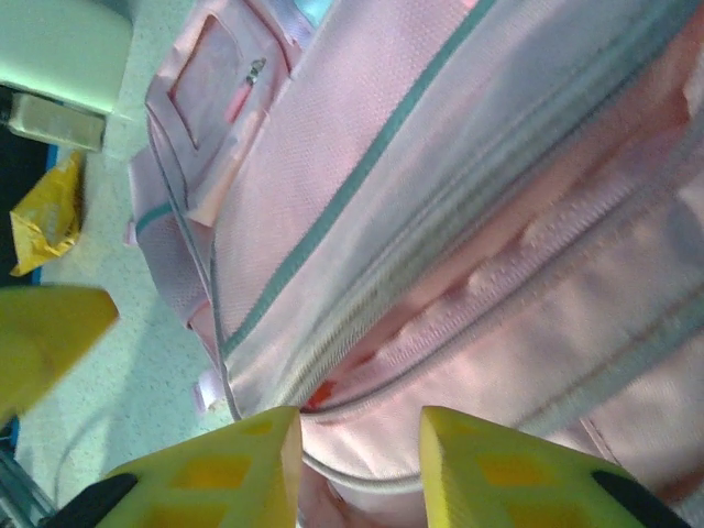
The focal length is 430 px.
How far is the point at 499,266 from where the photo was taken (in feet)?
0.438

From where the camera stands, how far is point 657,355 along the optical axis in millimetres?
115

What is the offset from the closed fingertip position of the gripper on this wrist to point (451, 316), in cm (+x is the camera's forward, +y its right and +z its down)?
(5.0, 3.1, -1.9)

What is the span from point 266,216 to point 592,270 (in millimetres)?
129

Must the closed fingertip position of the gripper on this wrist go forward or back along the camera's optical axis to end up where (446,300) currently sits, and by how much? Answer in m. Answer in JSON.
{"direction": "forward", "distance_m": 0.049}

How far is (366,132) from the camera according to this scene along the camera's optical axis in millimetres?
155

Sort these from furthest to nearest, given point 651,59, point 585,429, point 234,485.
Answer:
point 585,429, point 651,59, point 234,485

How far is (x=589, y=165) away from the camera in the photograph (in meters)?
0.119

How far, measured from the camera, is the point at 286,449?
0.077 metres

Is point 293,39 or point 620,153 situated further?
point 293,39

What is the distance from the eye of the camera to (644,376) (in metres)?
0.117

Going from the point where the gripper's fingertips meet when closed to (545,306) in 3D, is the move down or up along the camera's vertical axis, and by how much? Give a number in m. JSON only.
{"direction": "up", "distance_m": 0.023}

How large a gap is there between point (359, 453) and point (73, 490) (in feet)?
1.611

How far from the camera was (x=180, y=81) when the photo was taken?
0.998 feet

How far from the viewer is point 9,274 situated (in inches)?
25.76

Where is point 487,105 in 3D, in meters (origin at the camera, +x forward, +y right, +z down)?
(0.118, 0.037, -0.045)

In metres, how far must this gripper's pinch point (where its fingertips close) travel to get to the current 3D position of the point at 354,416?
0.075

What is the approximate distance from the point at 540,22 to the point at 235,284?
154mm

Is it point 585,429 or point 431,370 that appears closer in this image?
point 585,429

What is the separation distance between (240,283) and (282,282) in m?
0.033

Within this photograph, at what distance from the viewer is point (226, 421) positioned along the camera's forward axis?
329 mm

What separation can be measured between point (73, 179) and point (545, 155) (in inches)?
23.20

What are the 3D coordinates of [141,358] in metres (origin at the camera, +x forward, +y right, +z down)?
(0.421, -0.209, 0.088)

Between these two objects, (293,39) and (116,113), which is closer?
(293,39)

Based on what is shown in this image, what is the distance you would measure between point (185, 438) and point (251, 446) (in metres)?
0.334

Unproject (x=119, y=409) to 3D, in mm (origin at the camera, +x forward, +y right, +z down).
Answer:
(439, -241, 145)

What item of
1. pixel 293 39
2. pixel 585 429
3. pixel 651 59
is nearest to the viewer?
pixel 651 59
